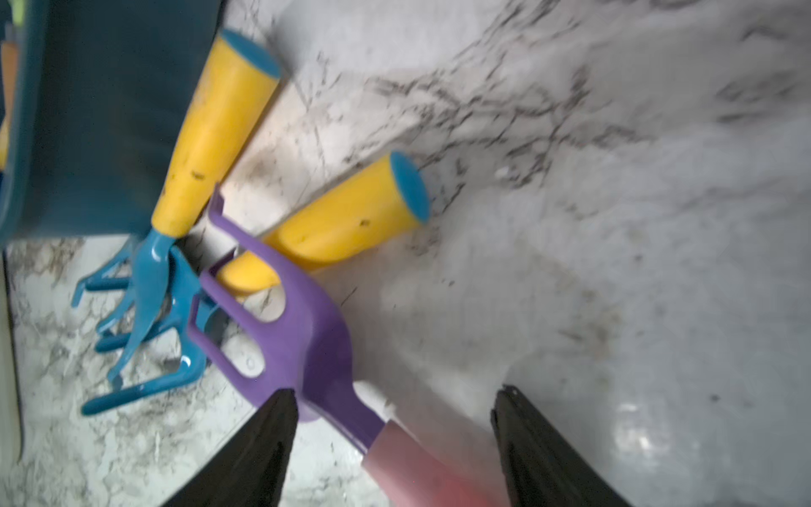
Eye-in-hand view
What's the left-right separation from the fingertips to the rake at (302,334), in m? left by 0.033 m
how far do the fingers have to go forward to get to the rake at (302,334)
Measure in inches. ~0.5 in
